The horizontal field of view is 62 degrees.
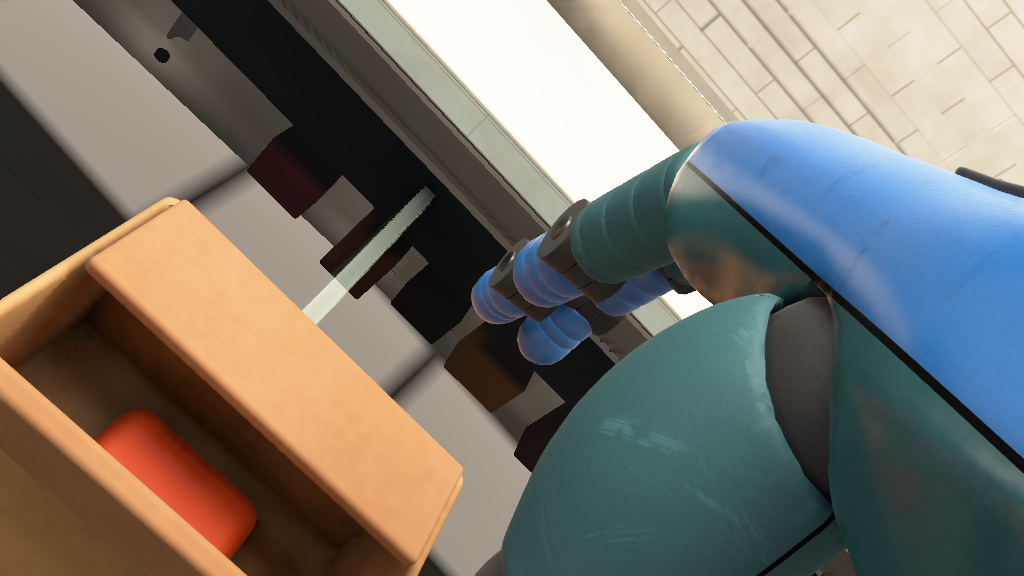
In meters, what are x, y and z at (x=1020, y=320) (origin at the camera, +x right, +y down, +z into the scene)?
(0.038, 0.002, 0.064)

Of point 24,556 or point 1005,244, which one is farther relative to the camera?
point 24,556

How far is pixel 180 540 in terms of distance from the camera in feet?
0.576

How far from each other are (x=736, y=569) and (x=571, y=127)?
634 mm

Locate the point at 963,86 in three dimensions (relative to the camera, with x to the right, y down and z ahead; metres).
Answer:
(1.256, -0.561, 2.368)

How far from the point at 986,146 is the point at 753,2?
2.562 feet

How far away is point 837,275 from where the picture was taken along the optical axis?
0.084 meters

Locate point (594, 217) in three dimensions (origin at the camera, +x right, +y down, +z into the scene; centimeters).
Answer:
(1.6, -1.3, 16.2)

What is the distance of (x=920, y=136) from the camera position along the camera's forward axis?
2.464 meters

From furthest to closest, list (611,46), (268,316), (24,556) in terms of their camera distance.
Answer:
(611,46) → (268,316) → (24,556)

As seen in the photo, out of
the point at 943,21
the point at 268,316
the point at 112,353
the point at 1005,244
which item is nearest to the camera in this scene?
the point at 1005,244

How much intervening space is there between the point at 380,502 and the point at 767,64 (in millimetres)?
2472

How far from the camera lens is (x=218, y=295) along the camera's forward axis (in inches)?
10.26

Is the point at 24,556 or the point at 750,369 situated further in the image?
the point at 24,556

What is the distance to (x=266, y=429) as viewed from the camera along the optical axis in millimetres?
249

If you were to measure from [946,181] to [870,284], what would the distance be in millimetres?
21

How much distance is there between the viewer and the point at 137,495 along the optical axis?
17.4cm

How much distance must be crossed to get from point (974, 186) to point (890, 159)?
0.041ft

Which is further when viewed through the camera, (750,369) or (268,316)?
(268,316)

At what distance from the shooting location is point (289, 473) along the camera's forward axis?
0.326 m

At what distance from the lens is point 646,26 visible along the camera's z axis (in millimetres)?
858

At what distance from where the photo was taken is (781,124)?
0.401 ft

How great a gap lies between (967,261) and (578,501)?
0.145 ft
